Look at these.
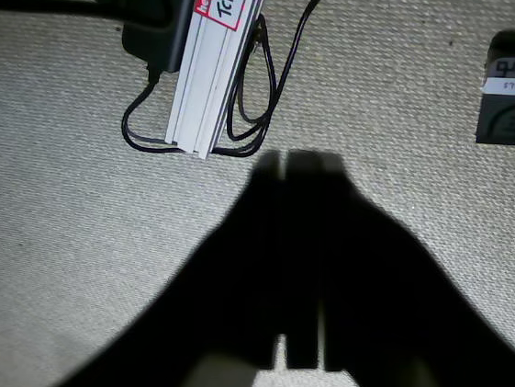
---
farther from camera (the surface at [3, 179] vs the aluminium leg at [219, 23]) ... The surface at [3, 179].
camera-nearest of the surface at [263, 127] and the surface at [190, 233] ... The surface at [263, 127].
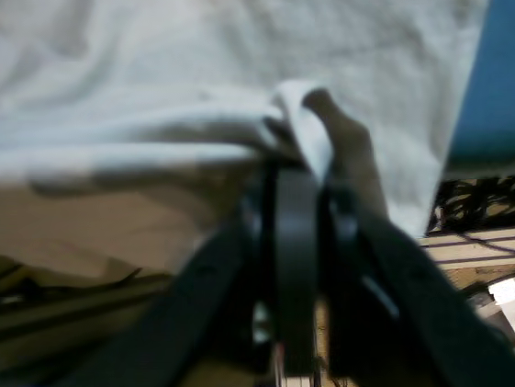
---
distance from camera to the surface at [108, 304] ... 45.6 centimetres.
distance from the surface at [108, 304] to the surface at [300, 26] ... 34.6 centimetres.
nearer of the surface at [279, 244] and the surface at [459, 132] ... The surface at [279, 244].
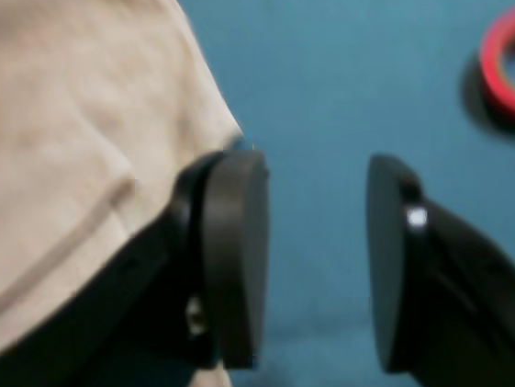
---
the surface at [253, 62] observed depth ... 24.4 centimetres.
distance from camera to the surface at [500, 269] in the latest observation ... 7.4 centimetres.
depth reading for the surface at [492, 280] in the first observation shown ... 70.8 centimetres.
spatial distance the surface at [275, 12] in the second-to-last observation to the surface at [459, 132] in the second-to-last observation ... 8.4 centimetres.
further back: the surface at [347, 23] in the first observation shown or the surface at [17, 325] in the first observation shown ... The surface at [17, 325] in the first observation shown.
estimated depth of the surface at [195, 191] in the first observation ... 80.3 centimetres.
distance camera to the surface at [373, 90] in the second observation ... 17.7 centimetres.
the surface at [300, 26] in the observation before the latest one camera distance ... 18.5 centimetres.
